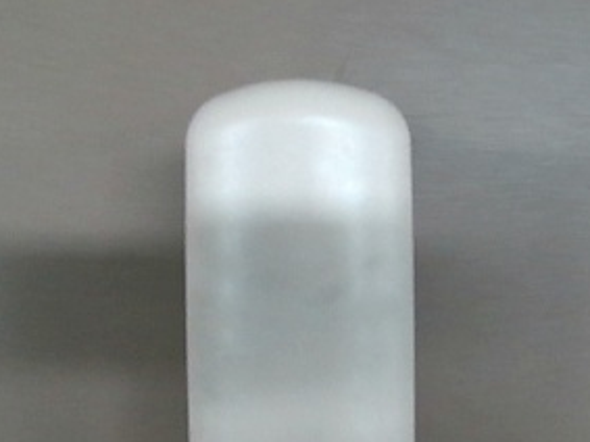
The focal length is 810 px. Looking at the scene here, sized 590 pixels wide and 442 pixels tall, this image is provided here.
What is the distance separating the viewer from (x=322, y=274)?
128 millimetres

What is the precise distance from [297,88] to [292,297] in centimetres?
3.3

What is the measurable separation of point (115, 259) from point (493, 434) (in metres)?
0.098

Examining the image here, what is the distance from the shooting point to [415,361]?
7.34 inches

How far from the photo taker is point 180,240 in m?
0.193

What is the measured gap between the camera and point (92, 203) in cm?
19.5

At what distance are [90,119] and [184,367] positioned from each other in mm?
62

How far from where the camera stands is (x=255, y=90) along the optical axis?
135mm

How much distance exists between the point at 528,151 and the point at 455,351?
4.9cm

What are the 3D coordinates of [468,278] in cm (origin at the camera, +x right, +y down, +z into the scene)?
(4.0, 1.3, 18.6)

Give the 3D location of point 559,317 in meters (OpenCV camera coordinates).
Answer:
(0.062, 0.023, 0.183)

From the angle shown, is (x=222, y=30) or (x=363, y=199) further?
(x=222, y=30)

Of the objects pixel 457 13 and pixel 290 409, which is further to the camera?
pixel 457 13

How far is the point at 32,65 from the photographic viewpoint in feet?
0.643

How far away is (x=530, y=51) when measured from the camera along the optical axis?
18.5 cm

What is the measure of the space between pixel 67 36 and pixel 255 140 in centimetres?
8.5

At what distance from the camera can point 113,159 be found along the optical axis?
19.5 cm

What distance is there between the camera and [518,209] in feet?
0.606

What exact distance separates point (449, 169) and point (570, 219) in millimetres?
30

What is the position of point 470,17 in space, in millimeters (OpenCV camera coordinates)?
(40, -46, 186)
